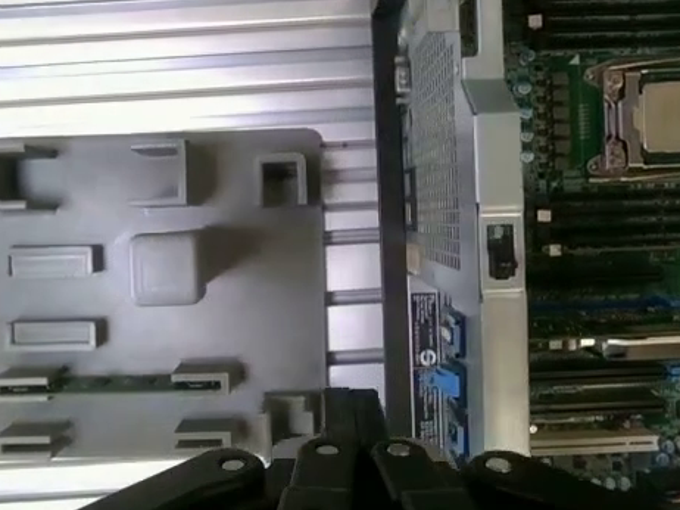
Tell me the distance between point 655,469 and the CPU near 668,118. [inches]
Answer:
8.5 in
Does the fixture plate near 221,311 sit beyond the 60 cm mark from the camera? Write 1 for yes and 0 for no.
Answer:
0
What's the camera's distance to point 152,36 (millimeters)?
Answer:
365 mm
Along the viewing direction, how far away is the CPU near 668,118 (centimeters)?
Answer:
36.0 cm
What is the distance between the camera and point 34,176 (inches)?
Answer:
14.1 in
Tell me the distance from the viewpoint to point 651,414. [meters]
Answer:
0.377 m
